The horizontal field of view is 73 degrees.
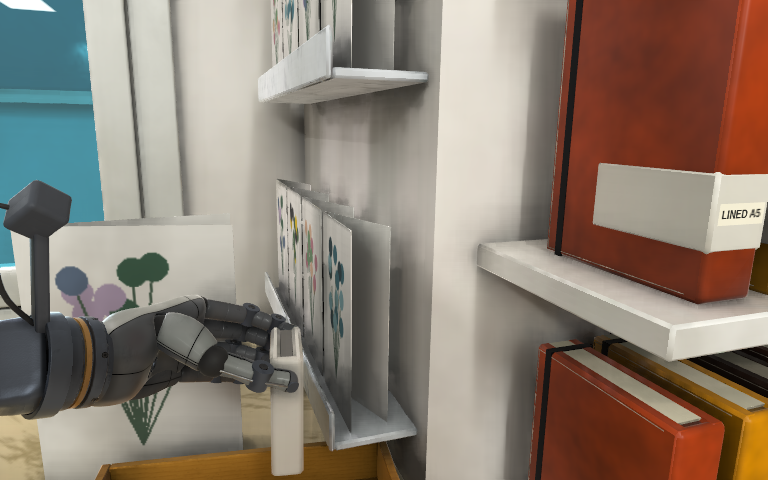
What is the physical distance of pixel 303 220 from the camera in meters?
0.64

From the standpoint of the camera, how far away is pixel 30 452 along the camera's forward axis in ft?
1.85

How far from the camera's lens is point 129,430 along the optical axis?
51.3 centimetres

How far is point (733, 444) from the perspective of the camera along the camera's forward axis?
338 mm

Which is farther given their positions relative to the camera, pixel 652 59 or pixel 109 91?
pixel 109 91

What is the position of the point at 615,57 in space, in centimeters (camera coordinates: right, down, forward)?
(15.1, -11.9, 33.9)

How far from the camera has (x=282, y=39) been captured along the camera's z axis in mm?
721

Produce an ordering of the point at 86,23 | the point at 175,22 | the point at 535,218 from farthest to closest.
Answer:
the point at 175,22
the point at 86,23
the point at 535,218

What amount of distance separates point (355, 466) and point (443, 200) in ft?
0.92

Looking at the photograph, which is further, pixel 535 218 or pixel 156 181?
pixel 156 181

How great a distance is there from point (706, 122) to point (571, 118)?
0.11 m

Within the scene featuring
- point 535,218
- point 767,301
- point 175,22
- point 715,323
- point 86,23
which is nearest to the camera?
point 715,323

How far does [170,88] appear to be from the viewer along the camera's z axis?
2.709 ft

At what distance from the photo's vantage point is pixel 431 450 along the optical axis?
47.4cm

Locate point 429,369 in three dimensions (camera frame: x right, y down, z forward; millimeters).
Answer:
(40, 113, 456)

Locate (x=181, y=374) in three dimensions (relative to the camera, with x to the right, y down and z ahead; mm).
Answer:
(-169, 112, 435)

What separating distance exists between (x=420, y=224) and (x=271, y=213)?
53.9cm

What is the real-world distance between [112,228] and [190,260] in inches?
2.87

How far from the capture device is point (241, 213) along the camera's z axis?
92.3 cm

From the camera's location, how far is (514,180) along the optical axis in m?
0.45

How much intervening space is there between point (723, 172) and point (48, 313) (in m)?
0.39

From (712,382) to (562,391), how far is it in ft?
0.34

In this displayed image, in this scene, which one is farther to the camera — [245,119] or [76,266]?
[245,119]
